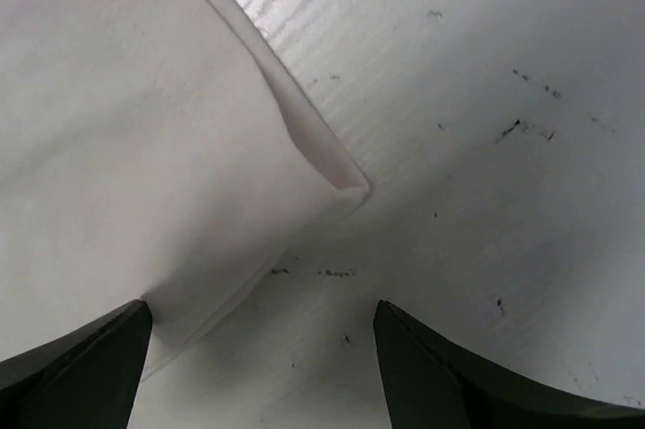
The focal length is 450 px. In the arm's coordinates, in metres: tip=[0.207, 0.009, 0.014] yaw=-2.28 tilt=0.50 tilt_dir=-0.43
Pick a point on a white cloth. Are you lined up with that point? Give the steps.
White cloth: at (111, 158)
Going straight down, the gripper lands at: (265, 305)
Gap right in the image ≈ -0.049 m
Gap up in the image ≈ 0.049 m
Image right, in the arm's axes = (cos(yaw), sin(yaw)) = (cos(-2.28), sin(-2.28)) = (-0.651, -0.759)
Image up, in the arm's axes = (-sin(yaw), cos(yaw)) = (0.759, -0.651)
Move = gap right × image right + gap up × image up = -0.049 × (-0.651, -0.759) + 0.049 × (0.759, -0.651) = (0.069, 0.005) m
Target = tip + move = (0.207, 0.009) + (0.069, 0.005) = (0.276, 0.014) m
Distance to move = √(0.069² + 0.005²) = 0.069 m
Lined up (within 0.02 m)? 0.069 ≥ 0.02, so no
